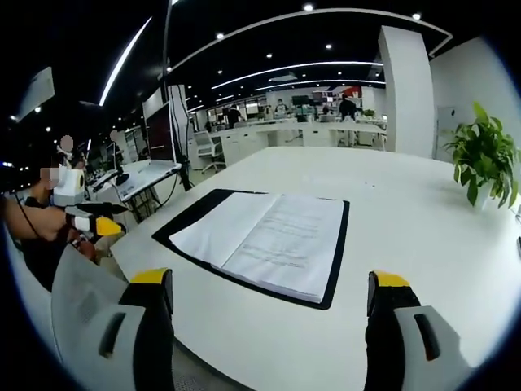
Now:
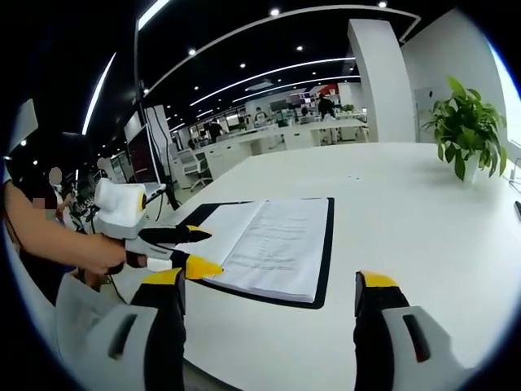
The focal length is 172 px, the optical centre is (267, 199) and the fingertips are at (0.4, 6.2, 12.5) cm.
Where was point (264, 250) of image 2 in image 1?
[277, 244]
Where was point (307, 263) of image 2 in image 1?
[318, 263]
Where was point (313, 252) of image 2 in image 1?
[325, 252]
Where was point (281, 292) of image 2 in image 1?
[290, 289]
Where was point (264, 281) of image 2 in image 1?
[275, 276]
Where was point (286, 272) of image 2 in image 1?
[296, 269]
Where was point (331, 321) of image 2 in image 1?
[337, 323]
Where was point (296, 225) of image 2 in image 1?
[310, 223]
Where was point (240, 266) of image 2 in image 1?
[251, 258]
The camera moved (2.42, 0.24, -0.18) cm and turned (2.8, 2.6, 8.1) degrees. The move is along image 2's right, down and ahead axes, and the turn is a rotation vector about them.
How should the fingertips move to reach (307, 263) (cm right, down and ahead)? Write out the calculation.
Same point in image 1: (318, 263)
Lens distortion: too large to triangulate
Depth ≈ 26.8 cm
Right of the camera ≈ 6.7 cm
Down from the camera ≈ 10.6 cm
From the fingertips = (right, down, depth) - fingertips = (6.7, 10.6, 26.8) - (0.4, 6.2, 12.5) = (6.3, 4.4, 14.3) cm
If I closed now, would that point be between the fingertips? no
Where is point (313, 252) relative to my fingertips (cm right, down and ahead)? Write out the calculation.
Same point in image 1: (325, 252)
Lens distortion: too large to triangulate
Depth ≈ 28.9 cm
Right of the camera ≈ 8.3 cm
Down from the camera ≈ 9.4 cm
From the fingertips = (right, down, depth) - fingertips = (8.3, 9.4, 28.9) - (0.4, 6.2, 12.5) = (7.9, 3.2, 16.4) cm
If I closed now, would that point be between the fingertips? no
